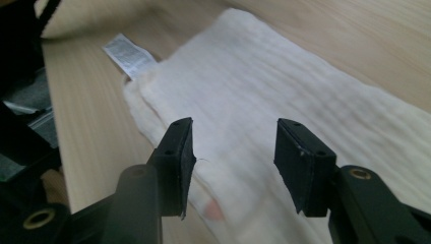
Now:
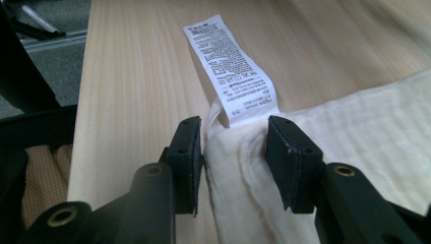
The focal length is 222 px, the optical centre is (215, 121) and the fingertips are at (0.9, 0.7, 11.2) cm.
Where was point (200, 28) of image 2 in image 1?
[112, 44]
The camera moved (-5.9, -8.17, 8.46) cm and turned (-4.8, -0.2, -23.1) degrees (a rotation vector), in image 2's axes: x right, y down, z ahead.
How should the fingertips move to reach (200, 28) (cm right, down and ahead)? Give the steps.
Same point in image 1: (112, 44)
Lens distortion: small
With the camera's turn undone = (112, 44) rotated by (4.8, 0.2, 23.1) degrees = (152, -13)
Disparity in x = 152 - 200 = -48 px
Pixels from centre = 152 - 215 = -63 px
Depth = (focal length × move right - pixels from centre × move ahead) / disparity = (222 × (-5.9) - (-63) × 8.46) / (-48) = (-1309.8 - (-532.98)) / (-48) = -776.82 / (-48) = 16.2 cm
Right of the camera = (x - centre x) × depth / focal length = (200 - 215) × 16.2 / 222 = -1.1 cm
Down from the camera = (y - centre y) × depth / focal length = (28 - 121) × 16.2 / 222 = -6.8 cm
From the fingertips = (right, down, depth) - fingertips = (-1.1, -6.8, 16.2) - (0.9, 0.7, 11.2) = (-2.0, -7.5, 5.0) cm
If I closed now, would that point be between the fingertips? no
